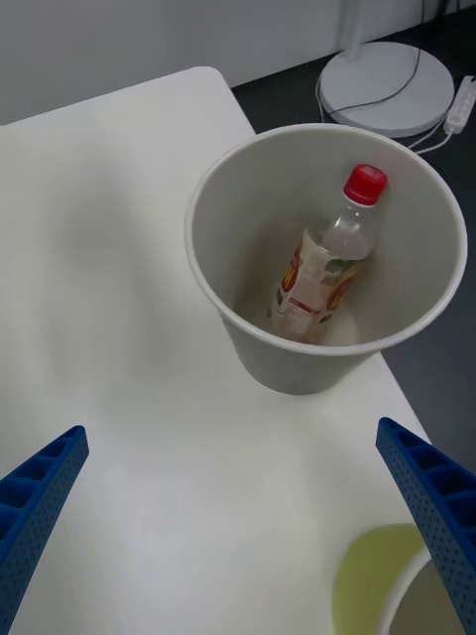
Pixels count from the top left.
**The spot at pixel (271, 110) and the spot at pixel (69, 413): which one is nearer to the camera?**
the spot at pixel (69, 413)

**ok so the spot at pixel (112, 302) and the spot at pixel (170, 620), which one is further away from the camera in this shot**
the spot at pixel (112, 302)

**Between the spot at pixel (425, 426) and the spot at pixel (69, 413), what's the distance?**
roughly 1031 millimetres

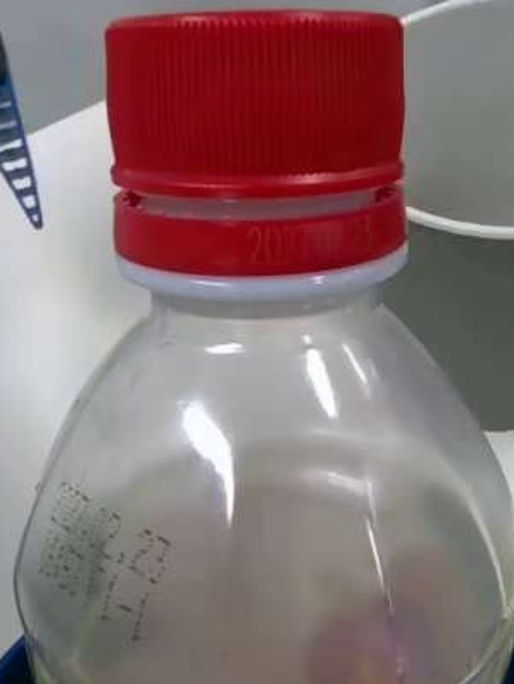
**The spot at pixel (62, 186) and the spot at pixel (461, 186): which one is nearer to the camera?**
the spot at pixel (461, 186)

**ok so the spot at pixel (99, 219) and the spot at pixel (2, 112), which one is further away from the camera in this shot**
the spot at pixel (99, 219)

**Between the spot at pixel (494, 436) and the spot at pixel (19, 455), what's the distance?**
roughly 378 millimetres

